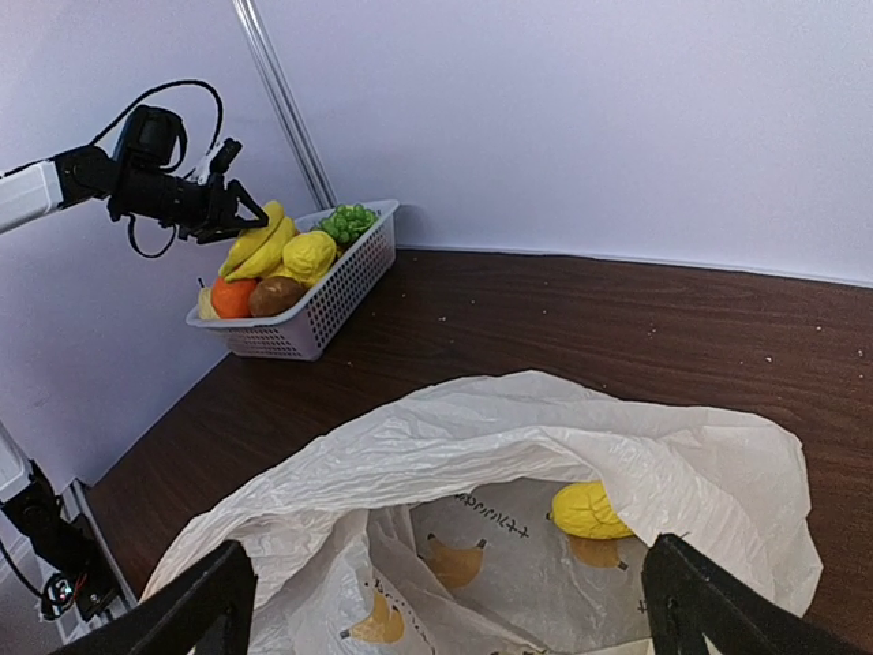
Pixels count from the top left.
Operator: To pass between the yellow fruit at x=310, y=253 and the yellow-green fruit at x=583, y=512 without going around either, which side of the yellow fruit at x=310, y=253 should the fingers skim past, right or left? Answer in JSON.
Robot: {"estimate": "right"}
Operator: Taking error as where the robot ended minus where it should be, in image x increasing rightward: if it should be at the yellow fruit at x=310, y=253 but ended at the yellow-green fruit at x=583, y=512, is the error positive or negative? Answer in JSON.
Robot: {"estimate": "positive"}
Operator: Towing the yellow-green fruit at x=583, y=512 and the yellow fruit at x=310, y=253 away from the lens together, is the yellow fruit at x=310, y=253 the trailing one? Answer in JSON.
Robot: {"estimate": "no"}
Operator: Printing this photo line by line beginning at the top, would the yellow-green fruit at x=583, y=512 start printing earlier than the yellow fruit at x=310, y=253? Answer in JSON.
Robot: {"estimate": "no"}
